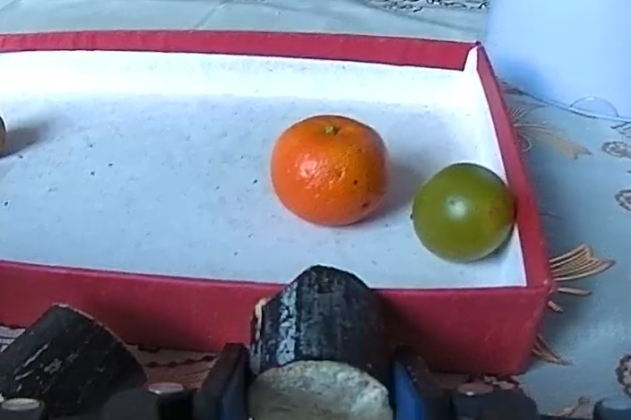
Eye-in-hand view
how wide would u say the tangerine seen at <328, 161> is
A rough figure will do. Tell me briefly.
Answer: Maybe 4 centimeters.
Of the white electric kettle seen at <621, 0> and the red-walled tray seen at <128, 201>, which sits deeper in the scene? Tell me briefly.
Answer: The white electric kettle.
Distance of the tangerine seen at <328, 161> from the lens? A rough figure will do. Answer in a sentence.
Answer: Its depth is about 23 centimeters.
